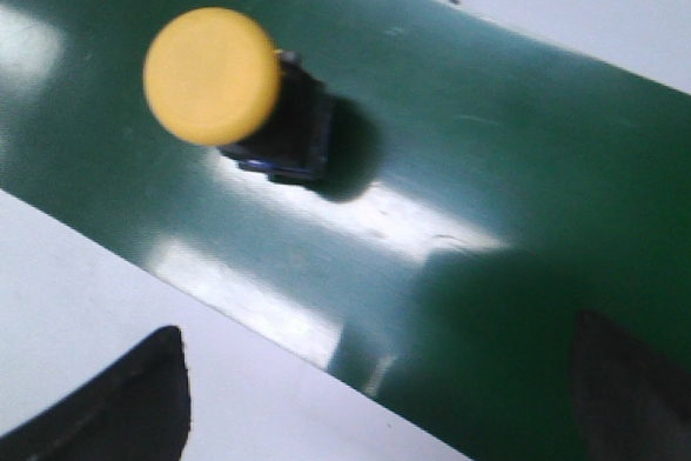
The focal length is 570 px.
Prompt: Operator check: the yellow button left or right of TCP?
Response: left

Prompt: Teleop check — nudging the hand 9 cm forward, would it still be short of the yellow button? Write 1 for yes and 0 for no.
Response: 0

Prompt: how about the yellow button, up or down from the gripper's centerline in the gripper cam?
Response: up

